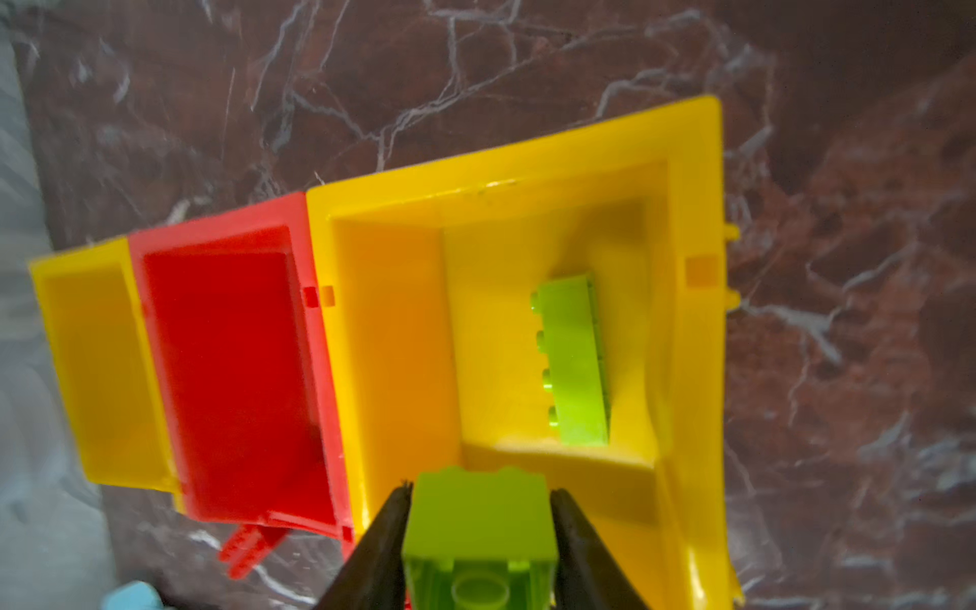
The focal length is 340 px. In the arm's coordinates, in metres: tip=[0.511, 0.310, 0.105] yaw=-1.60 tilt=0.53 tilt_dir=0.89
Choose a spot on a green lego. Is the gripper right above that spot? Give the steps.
Green lego: pixel (478, 527)
Where the gripper would land: (471, 504)
Error right in the picture ≈ 0.009 m
Error up in the picture ≈ 0.007 m, after correcting for the viewing angle (in raw pixels, the point is below the landing spot)
Picture right, in the arm's axes = (cos(yaw), sin(yaw)) = (cos(-1.60), sin(-1.60)) = (-0.029, -1.000)
Picture up, in the arm's axes = (-sin(yaw), cos(yaw)) = (1.000, -0.029)
Move = error right × picture right + error up × picture up = 0.009 × (-0.029, -1.000) + 0.007 × (1.000, -0.029) = (0.007, -0.009) m
New position = tip + move = (0.511, 0.310) + (0.007, -0.009) = (0.518, 0.301) m
Length of the move = √(0.007² + (-0.009)²) = 0.011 m
Lined up (within 0.02 m)? 0.011 < 0.02, so yes
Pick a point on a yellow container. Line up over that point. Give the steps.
Yellow container: pixel (697, 174)
Where the gripper would land: (471, 504)
Error right in the picture ≈ 0.049 m
Error up in the picture ≈ 0.079 m
Picture right, in the arm's axes = (cos(yaw), sin(yaw)) = (cos(-1.60), sin(-1.60)) = (-0.029, -1.000)
Picture up, in the arm's axes = (-sin(yaw), cos(yaw)) = (1.000, -0.029)
Move = error right × picture right + error up × picture up = 0.049 × (-0.029, -1.000) + 0.079 × (1.000, -0.029) = (0.078, -0.051) m
New position = tip + move = (0.511, 0.310) + (0.078, -0.051) = (0.589, 0.259) m
Length of the move = √(0.078² + (-0.051)²) = 0.093 m
Lined up before the move (within 0.02 m)? 0.093 ≥ 0.02, so no
